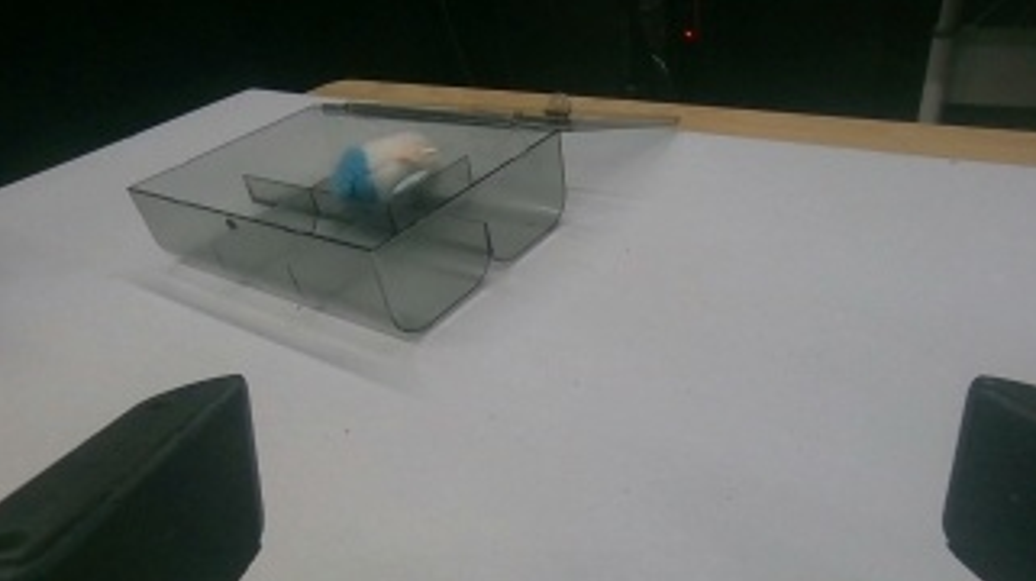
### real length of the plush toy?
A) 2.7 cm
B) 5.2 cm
B

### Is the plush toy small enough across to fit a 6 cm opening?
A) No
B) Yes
B

